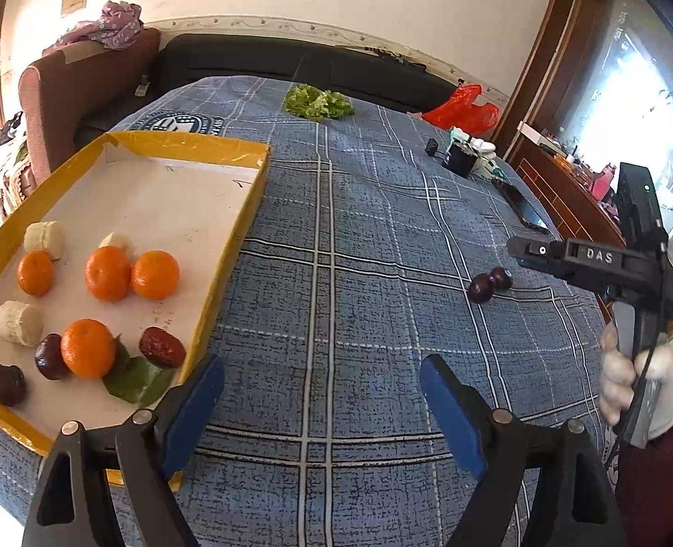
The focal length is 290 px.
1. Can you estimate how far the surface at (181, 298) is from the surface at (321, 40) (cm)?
~172.3 centimetres
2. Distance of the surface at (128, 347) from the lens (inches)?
~5.5 inches
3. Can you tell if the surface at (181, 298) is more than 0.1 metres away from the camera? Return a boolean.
true
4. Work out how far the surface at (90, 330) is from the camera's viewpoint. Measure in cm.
~11.1 centimetres
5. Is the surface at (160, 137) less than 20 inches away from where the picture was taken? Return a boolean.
true
